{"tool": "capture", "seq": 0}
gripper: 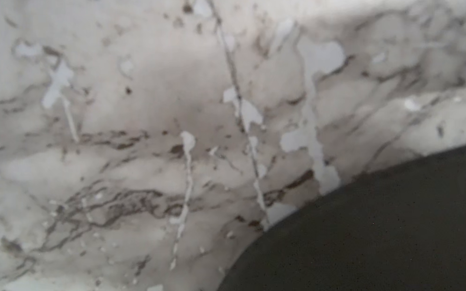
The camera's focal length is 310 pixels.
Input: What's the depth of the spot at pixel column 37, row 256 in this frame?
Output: 86 mm
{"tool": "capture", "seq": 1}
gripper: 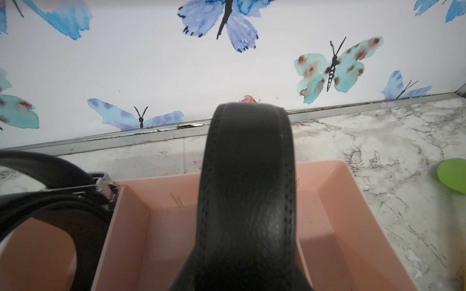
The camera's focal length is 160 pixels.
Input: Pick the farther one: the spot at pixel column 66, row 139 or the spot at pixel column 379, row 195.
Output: the spot at pixel column 66, row 139
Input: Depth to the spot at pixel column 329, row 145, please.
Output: 275 mm
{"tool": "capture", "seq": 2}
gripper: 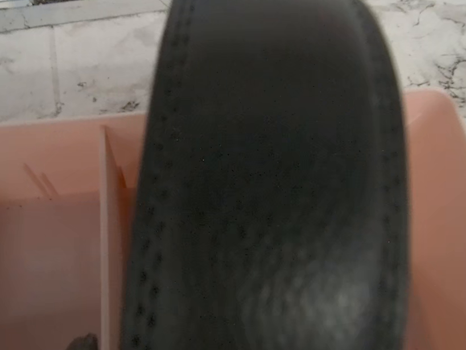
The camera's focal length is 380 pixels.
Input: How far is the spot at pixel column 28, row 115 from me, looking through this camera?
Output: 216 mm
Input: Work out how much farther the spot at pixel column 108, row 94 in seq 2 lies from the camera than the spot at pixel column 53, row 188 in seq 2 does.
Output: 44 mm
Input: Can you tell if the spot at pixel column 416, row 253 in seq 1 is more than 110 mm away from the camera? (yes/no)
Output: yes
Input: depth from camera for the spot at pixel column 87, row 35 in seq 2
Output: 246 mm
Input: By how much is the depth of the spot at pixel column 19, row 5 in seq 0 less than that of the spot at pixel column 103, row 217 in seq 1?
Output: 94 mm
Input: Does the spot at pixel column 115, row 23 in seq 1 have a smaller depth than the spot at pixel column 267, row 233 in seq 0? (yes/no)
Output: no
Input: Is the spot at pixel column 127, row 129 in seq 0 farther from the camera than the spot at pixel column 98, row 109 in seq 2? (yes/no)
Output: no
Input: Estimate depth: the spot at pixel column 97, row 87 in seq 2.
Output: 231 mm
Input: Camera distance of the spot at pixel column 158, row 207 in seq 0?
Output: 82 mm
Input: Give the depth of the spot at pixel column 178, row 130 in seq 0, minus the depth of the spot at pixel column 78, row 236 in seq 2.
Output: -114 mm
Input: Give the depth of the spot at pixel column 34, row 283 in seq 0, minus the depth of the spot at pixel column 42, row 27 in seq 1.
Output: -94 mm
